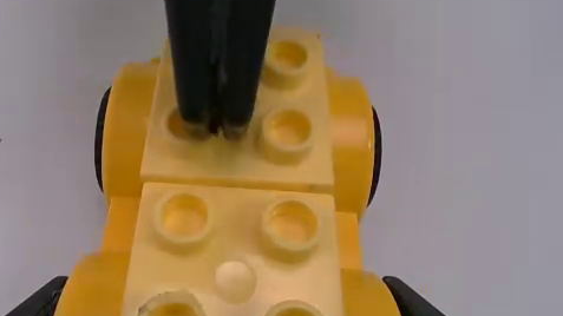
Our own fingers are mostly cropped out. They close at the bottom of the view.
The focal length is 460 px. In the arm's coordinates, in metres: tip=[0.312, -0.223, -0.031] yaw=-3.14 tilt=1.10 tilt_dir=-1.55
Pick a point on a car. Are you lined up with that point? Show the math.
Car: at (237, 252)
Going straight down, the gripper lands at: (220, 304)
Gap right in the picture: about 0.004 m
Gap up in the picture: about -0.002 m
Picture right, in the arm's axes = (cos(yaw), sin(yaw)) = (cos(-3.14), sin(-3.14)) = (-1.000, -0.002)
Picture up, in the arm's axes = (-sin(yaw), cos(yaw)) = (0.002, -1.000)
Move = gap right * picture right + gap up * picture up = 0.004 * (-1.000, -0.002) + (-0.002) * (0.002, -1.000) = (-0.004, 0.002) m
Target = tip + move = (0.312, -0.223) + (-0.004, 0.002) = (0.308, -0.221) m
Length of the move = sqrt((-0.004)^2 + 0.002^2) = 0.004 m
Lined up (within 0.02 m)? 0.004 < 0.02, so yes
